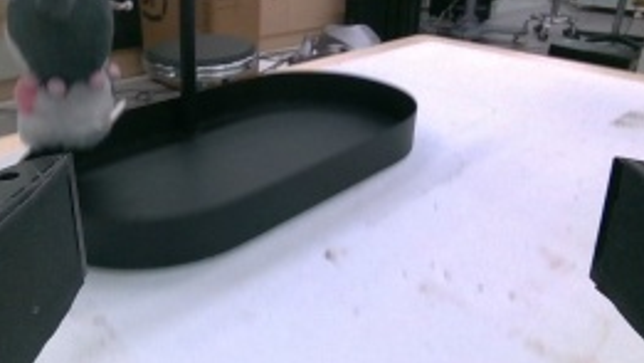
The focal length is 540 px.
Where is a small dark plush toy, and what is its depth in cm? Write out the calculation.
Position in the image: (60, 11)
Edge pixels: (9, 42), (112, 26)
Apparent span = √((112 − 9)² + (42 − 26)²) = 104 px
True span ≈ 5.3 cm
Depth = focal length × true span / apparent span = 540 × 5.3 / 104 = 27.5 cm
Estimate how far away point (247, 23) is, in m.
2.390
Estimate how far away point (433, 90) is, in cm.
53.6
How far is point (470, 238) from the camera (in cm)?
29.2
